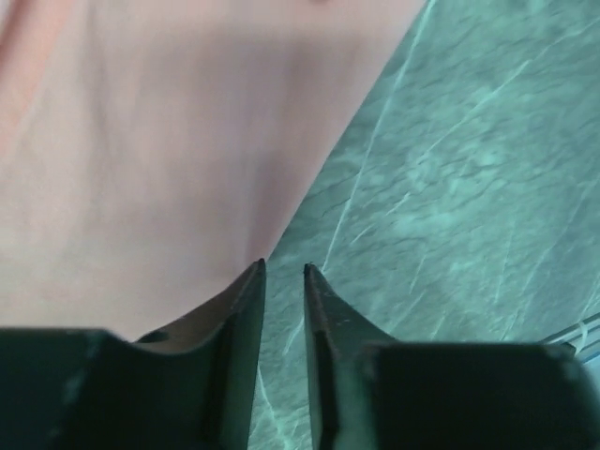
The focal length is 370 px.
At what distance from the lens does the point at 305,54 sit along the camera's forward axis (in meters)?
0.155

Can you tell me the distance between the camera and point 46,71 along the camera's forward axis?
0.119 metres

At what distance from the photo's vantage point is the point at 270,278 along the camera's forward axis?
0.193 meters

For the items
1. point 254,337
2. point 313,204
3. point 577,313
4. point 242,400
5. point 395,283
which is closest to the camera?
point 242,400

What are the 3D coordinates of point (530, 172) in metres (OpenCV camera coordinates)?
(0.163, -0.039, 0.255)

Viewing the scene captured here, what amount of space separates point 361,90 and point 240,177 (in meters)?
0.070

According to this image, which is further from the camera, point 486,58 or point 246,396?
point 486,58

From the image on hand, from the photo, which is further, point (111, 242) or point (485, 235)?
point (485, 235)

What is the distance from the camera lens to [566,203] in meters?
0.294

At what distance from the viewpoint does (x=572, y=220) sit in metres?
0.308

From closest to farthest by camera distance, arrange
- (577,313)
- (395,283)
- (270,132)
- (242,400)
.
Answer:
(242,400)
(270,132)
(395,283)
(577,313)

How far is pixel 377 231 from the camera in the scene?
8.39 inches

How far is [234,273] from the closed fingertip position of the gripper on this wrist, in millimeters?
42

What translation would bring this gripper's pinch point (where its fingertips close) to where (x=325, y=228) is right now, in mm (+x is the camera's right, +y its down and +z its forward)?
(20, -17, 46)

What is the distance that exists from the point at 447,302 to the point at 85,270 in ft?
0.780

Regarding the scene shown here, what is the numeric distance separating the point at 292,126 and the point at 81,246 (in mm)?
101

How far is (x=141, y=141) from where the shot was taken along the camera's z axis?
0.140 metres

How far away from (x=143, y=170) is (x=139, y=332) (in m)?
0.078

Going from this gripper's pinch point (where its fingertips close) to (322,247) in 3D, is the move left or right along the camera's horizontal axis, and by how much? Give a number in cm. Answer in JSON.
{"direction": "right", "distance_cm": 1.9}

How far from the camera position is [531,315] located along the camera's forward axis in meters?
0.344

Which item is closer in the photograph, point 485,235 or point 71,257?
point 71,257

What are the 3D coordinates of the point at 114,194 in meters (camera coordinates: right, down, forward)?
(-0.072, -0.013, 0.143)

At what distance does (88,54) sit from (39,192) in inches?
2.04

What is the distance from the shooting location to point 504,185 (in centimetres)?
24.9

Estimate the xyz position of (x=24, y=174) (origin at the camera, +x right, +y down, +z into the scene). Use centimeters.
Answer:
(-9.6, -1.9, 12.8)

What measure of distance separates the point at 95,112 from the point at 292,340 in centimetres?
15.5

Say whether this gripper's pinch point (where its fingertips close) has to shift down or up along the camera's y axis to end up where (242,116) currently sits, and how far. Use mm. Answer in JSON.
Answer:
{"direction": "up", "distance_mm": 64}
